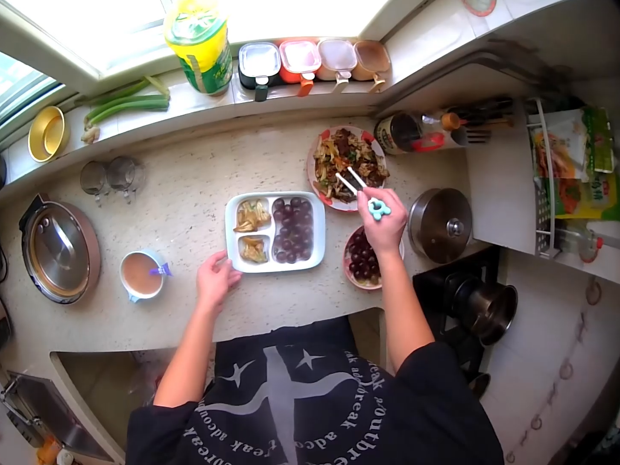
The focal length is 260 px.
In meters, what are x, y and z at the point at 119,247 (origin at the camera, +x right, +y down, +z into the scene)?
(-0.479, 0.040, 0.542)

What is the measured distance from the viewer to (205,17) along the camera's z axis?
0.195 meters

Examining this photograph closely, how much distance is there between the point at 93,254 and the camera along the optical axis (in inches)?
19.55

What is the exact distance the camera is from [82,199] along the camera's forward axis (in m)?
0.498

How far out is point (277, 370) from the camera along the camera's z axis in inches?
15.18

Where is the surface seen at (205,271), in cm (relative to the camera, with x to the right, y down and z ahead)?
(-22.4, 8.5, 53.3)

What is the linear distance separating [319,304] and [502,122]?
650mm

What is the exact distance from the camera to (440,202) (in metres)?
0.645

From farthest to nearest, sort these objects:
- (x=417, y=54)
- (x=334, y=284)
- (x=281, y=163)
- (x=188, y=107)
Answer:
(x=334, y=284) > (x=281, y=163) > (x=188, y=107) > (x=417, y=54)

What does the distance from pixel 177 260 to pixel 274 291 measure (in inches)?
10.14

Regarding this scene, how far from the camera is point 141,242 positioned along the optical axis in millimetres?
556

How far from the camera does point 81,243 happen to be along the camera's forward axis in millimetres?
503

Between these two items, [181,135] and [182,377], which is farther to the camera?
[181,135]

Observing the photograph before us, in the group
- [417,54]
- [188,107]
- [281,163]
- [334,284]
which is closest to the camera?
[417,54]

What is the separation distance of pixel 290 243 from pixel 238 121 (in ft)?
1.012

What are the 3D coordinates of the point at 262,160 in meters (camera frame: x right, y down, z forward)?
(-0.111, -0.171, 0.603)

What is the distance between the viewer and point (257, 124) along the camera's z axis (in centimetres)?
55.5

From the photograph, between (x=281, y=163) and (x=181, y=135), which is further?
(x=281, y=163)

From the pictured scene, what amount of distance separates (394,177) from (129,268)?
72.6cm

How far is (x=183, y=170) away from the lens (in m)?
0.558

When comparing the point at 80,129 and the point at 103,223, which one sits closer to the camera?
the point at 80,129

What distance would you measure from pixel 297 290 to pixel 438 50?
61.4 cm

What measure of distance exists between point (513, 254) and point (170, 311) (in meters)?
1.160
